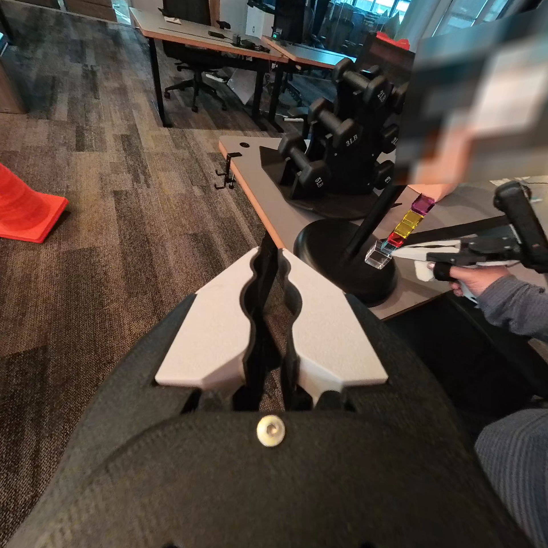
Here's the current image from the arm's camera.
- Depth to the dumbbell rack at (x=341, y=142), please. Answer in feet.
- 1.7 ft
- Let me know the depth of the carpet at (x=118, y=207). Answer in feet.
- 4.7 ft
- Distance from camera: which is greater, the point at (x=295, y=0) or the point at (x=403, y=379)?
- the point at (x=295, y=0)
- Kindly provide the distance between the carpet at (x=118, y=207) and the dumbbell rack at (x=341, y=142). Answer in feet.
- 4.7 ft
- distance from the point at (x=3, y=286) to the point at (x=295, y=0)? Answer in feet.
- 14.2 ft
- Find the distance between the point at (x=139, y=149) and the point at (x=129, y=114). Answer in feet.
- 2.1 ft
- I need the actual distance from the point at (x=16, y=153) to the point at (x=279, y=10), not the on-screen one. Answer in feet.
- 11.4 ft
